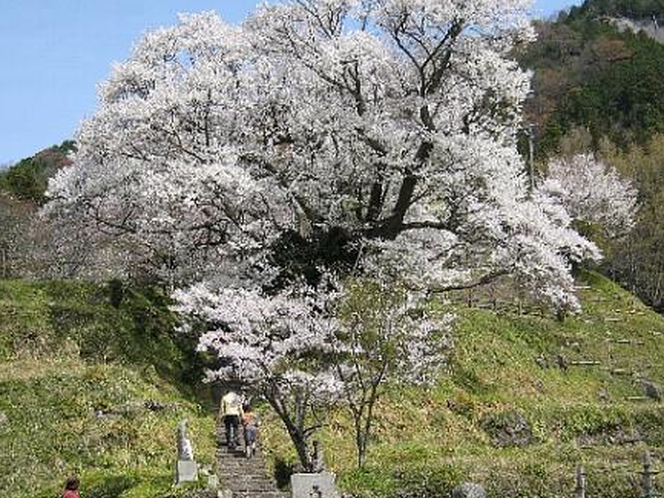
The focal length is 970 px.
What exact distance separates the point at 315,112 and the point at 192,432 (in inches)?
361

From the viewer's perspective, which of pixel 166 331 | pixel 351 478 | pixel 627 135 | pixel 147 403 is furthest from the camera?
pixel 627 135

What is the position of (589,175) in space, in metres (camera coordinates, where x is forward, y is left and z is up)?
(58.03, -15.47, 4.42)

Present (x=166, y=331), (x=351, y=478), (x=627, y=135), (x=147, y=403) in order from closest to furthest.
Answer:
(x=351, y=478) → (x=147, y=403) → (x=166, y=331) → (x=627, y=135)

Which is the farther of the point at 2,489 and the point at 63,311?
the point at 63,311

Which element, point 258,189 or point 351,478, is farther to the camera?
point 258,189

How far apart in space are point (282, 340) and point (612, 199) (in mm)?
39372

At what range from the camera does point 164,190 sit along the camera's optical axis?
25075mm

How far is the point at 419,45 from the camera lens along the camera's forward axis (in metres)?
25.1

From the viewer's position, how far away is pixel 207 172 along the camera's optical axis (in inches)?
978

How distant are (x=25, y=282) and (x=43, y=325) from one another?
14.5 feet

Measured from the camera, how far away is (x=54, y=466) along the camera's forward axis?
21.6 meters

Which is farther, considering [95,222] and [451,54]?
[95,222]

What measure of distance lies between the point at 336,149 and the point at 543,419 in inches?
395

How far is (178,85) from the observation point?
26993 millimetres

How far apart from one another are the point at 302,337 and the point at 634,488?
773cm

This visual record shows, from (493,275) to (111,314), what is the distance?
10917mm

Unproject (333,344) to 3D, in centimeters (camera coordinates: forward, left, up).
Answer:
(2092, -3, -206)

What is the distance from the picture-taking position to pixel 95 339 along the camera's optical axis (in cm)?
2683

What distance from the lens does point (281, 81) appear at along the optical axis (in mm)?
27301

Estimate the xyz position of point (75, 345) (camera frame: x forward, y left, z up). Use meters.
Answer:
(26.56, 7.06, -2.66)

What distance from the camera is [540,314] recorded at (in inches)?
1500

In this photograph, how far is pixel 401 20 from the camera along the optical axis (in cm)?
2445
